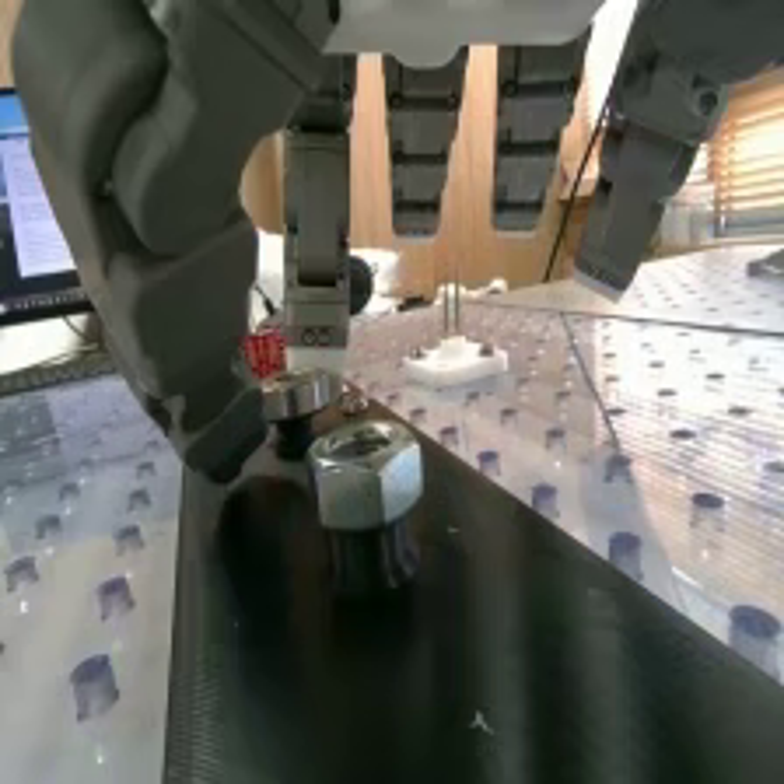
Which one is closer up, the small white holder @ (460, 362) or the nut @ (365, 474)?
The nut, it seems.

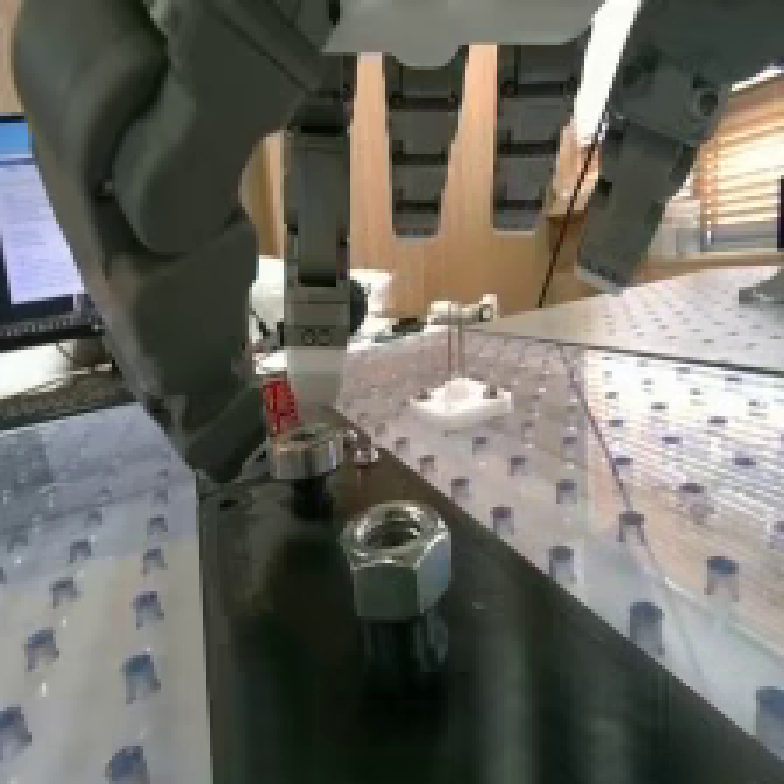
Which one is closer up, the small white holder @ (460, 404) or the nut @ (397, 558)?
The nut, it seems.

